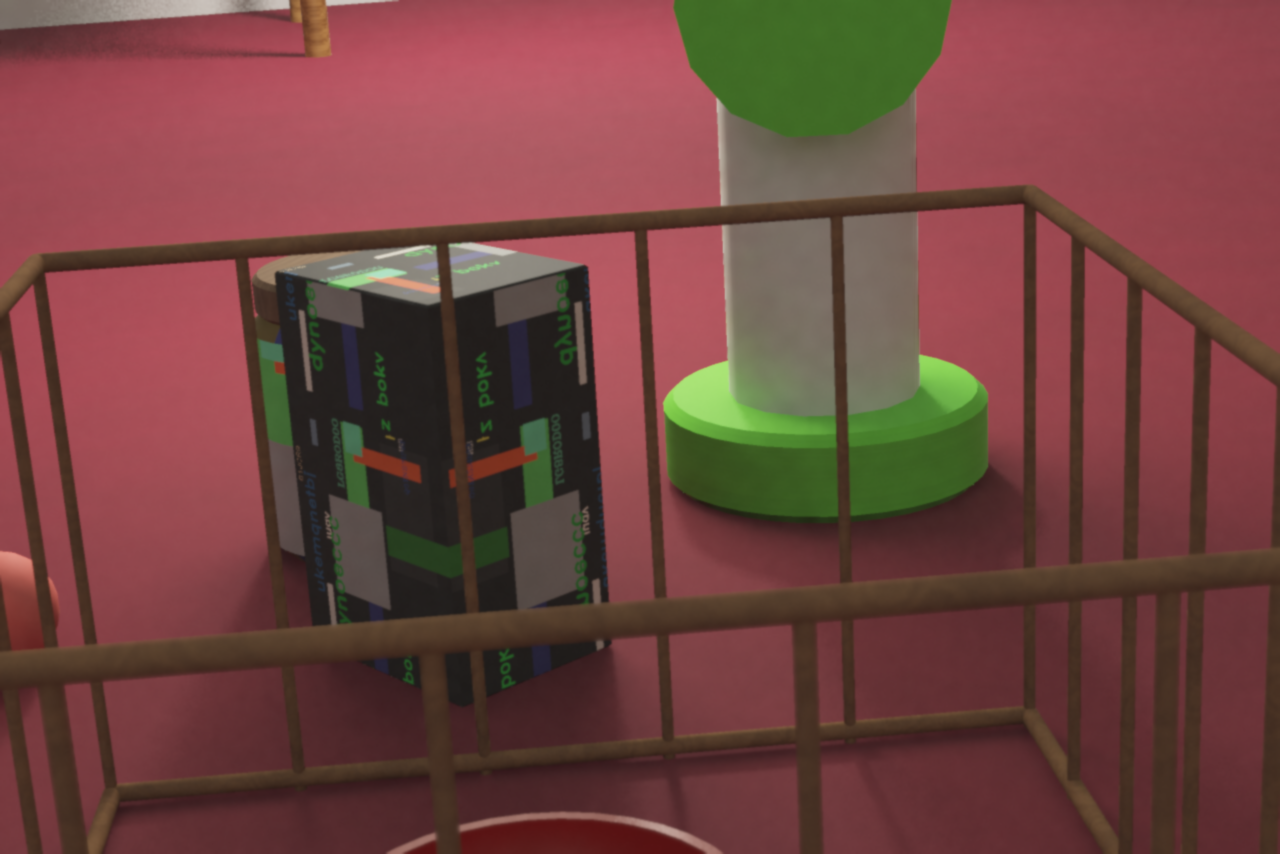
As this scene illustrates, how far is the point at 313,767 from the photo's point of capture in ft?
1.968

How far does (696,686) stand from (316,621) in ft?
0.438

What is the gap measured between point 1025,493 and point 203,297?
0.712 meters

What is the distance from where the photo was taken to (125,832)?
581mm

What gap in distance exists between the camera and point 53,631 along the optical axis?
0.531 metres

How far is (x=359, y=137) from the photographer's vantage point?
1.724 metres

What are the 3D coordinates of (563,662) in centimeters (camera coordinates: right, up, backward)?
(-2.5, -7.5, -67.3)

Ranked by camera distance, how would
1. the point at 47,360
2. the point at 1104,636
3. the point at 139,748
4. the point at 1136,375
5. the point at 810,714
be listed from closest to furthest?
1. the point at 810,714
2. the point at 1136,375
3. the point at 47,360
4. the point at 139,748
5. the point at 1104,636

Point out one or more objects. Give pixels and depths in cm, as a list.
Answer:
- box (403,446): 63.5 cm

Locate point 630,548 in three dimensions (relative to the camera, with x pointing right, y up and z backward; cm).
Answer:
(-0.4, -4.5, -77.3)

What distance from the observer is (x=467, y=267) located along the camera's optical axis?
0.654m

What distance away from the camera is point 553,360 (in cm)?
64.7

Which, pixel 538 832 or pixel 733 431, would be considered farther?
pixel 733 431

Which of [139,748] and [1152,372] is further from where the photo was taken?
[1152,372]

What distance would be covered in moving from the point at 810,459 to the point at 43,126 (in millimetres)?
1285

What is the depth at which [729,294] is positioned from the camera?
2.679 feet

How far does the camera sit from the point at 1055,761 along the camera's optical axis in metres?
0.580

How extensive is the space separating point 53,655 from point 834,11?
1.657ft
